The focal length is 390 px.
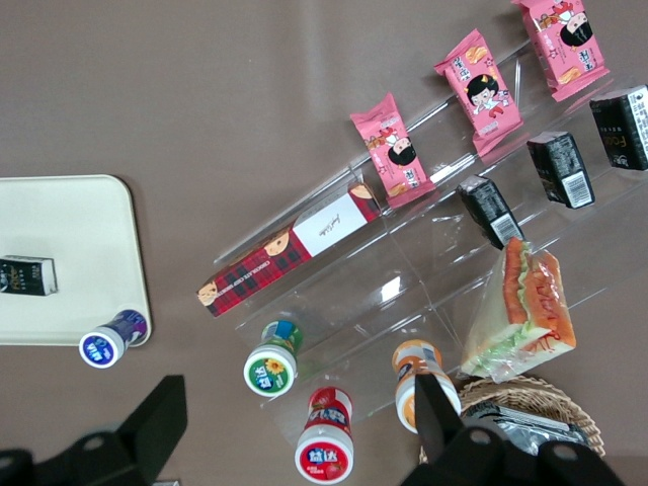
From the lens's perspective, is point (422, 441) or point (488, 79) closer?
point (422, 441)

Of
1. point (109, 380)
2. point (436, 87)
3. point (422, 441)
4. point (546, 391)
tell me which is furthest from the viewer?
point (109, 380)

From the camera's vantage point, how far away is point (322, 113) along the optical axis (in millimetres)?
511

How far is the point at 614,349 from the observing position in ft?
1.81

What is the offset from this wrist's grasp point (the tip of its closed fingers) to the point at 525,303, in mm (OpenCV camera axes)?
(166, -6, 153)

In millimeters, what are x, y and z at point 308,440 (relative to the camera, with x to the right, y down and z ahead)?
(-19, 185, 363)

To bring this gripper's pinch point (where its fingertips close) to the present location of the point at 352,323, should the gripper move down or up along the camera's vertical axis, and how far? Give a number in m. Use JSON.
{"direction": "down", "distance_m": 0.063}

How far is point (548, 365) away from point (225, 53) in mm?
626

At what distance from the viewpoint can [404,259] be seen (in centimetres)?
54.3

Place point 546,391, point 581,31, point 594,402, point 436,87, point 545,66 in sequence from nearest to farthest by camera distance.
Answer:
point 581,31 → point 545,66 → point 436,87 → point 546,391 → point 594,402

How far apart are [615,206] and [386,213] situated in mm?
295

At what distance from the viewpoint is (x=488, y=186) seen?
1.225 ft

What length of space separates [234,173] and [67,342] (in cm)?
40.0

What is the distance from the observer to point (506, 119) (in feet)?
1.41

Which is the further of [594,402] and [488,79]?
[594,402]

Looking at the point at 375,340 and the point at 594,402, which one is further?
the point at 594,402

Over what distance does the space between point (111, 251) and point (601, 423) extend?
0.78m

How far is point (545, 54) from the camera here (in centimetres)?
41.5

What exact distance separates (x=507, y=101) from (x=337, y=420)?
38.2cm

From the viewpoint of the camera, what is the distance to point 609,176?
1.401 ft

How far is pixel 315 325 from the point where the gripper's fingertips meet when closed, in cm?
42.4

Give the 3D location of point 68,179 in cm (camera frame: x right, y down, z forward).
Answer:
(-37.7, -9.3, 56.0)

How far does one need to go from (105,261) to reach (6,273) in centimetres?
14.3

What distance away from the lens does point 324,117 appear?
1.678 feet

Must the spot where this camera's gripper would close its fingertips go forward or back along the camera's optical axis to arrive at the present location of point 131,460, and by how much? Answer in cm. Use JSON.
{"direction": "back", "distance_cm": 5.8}

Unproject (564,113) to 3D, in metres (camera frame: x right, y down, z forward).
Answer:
(0.294, -0.162, 0.481)

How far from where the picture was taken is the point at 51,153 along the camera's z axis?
556mm
